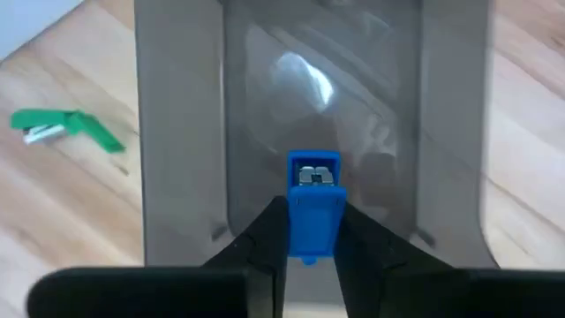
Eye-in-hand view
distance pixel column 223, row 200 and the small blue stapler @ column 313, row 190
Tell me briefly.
Roughly 0.116 m.
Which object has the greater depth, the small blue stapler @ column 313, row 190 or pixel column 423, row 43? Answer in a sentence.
Pixel column 423, row 43 is further.
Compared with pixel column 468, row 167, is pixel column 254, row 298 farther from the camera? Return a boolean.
false
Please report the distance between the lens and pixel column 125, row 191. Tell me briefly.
Depth: 0.196 m.
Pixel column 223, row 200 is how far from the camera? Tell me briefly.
0.189 m, roughly.
